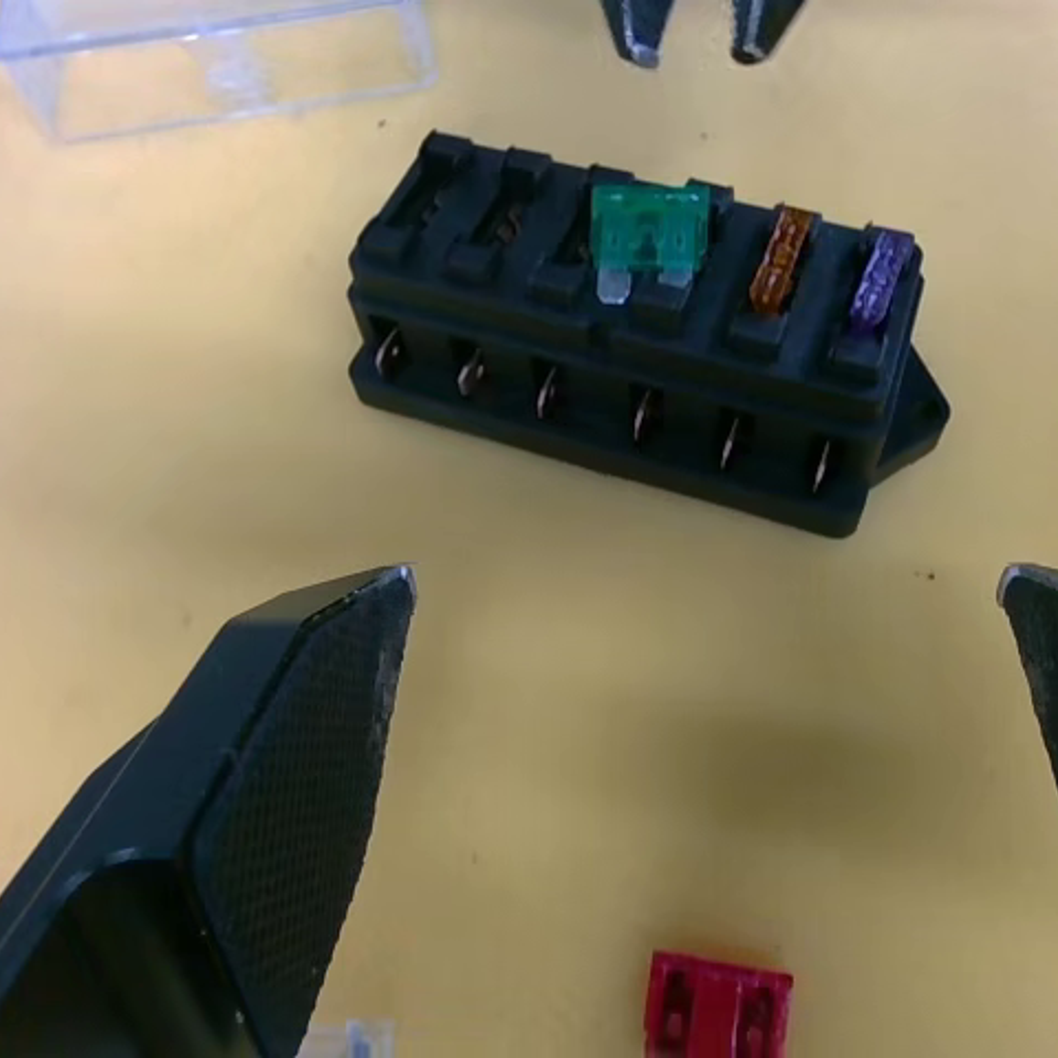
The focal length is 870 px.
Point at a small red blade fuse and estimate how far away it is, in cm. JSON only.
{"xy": [715, 1003], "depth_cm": 10.8}
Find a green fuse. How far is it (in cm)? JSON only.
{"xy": [646, 236], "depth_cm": 13.2}
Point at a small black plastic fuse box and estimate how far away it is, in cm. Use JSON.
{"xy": [642, 375], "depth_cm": 13.6}
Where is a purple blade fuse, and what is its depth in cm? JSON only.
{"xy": [882, 278], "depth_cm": 12.8}
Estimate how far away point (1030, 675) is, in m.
0.097
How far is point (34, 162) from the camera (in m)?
0.195
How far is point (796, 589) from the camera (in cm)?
14.1
